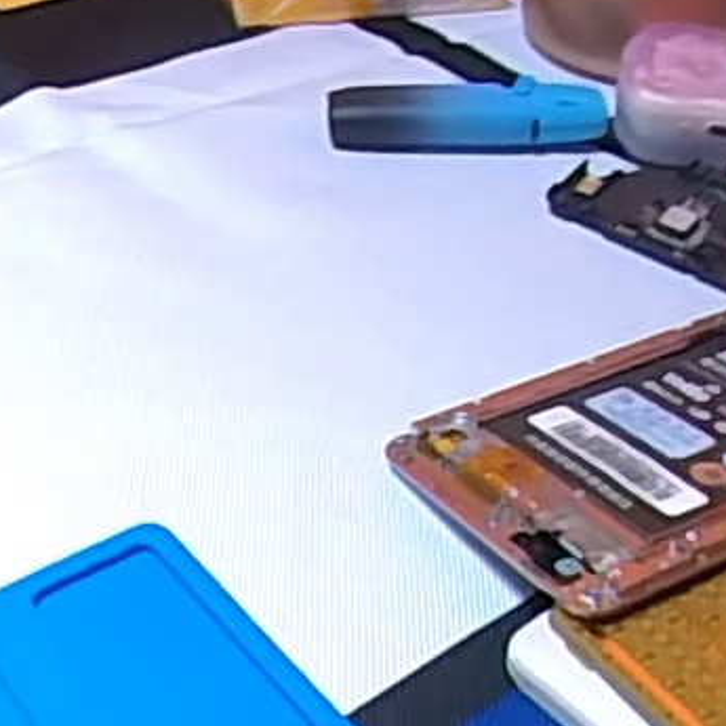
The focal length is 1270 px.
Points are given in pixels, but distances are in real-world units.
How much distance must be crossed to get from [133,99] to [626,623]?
0.832 feet

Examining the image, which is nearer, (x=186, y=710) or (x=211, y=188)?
(x=186, y=710)

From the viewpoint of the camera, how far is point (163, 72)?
16.63 inches

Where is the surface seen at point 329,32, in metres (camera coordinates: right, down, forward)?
(-0.012, -0.115, 0.454)

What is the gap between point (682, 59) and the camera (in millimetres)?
391

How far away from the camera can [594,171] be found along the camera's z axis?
0.371 meters

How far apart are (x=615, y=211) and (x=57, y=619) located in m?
0.200

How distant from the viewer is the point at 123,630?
22.8 cm

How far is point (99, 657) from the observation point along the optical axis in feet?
0.735

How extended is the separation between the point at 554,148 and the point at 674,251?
0.196ft

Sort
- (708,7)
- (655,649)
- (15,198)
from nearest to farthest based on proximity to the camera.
(655,649), (15,198), (708,7)

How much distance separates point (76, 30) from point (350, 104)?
0.381 feet

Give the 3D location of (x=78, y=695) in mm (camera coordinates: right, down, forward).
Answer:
(-49, 58, 220)

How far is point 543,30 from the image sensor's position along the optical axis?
45.8cm

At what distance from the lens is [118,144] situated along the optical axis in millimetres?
383

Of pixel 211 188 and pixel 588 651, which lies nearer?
pixel 588 651

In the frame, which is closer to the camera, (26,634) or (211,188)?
(26,634)

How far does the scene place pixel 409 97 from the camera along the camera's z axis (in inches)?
15.31

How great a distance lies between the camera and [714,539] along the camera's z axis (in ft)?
0.764

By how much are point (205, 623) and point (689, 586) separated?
8.8 cm

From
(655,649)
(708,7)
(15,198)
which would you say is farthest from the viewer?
(708,7)

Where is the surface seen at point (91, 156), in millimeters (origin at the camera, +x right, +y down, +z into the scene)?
(-78, -59, 375)

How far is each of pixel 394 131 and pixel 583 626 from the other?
7.91 inches
